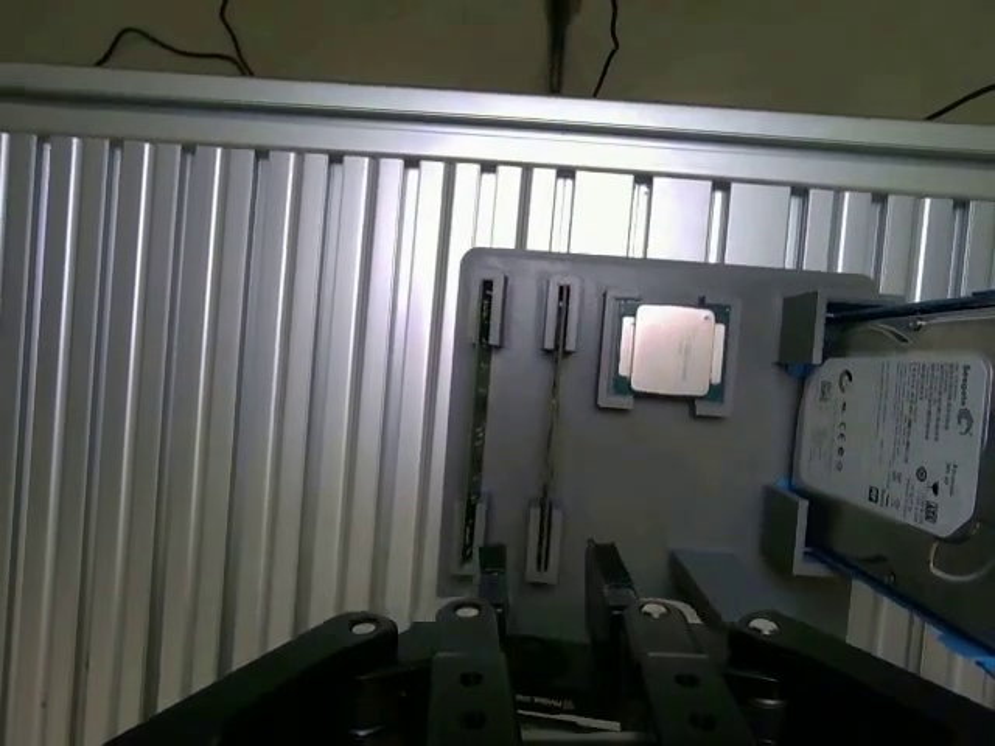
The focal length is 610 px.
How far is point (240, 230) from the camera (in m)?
0.32
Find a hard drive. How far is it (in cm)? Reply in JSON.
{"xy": [894, 443], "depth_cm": 22.0}
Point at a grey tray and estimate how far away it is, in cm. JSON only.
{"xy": [652, 498], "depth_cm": 30.5}
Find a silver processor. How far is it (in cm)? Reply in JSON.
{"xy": [670, 348], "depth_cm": 29.0}
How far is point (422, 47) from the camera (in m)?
1.14
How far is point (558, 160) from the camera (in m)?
0.31
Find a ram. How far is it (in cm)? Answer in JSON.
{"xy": [552, 414], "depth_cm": 30.5}
